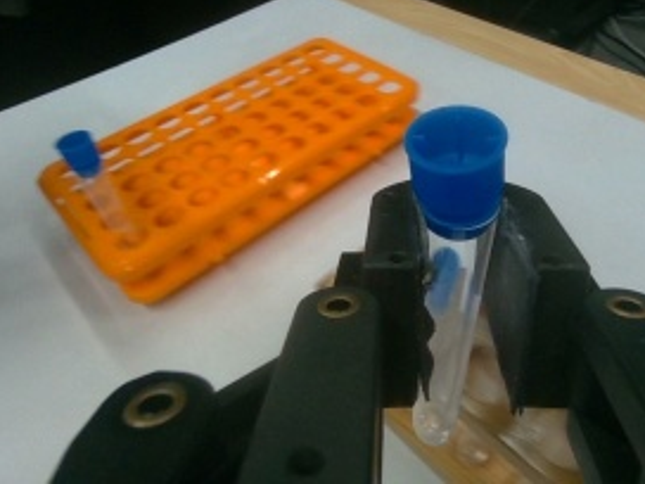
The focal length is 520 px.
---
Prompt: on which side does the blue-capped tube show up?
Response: left

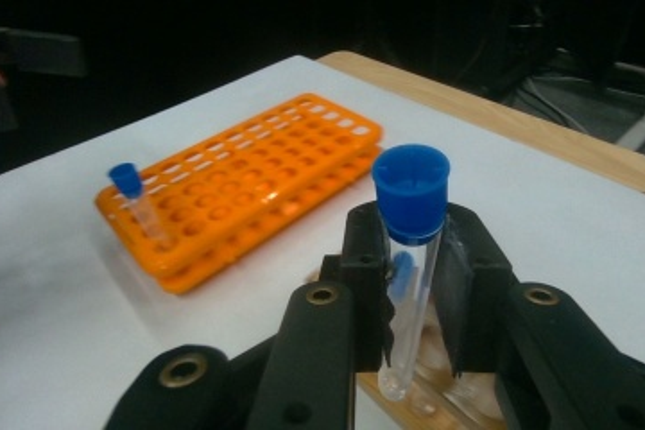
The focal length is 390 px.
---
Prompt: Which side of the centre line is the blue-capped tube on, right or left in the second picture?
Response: left

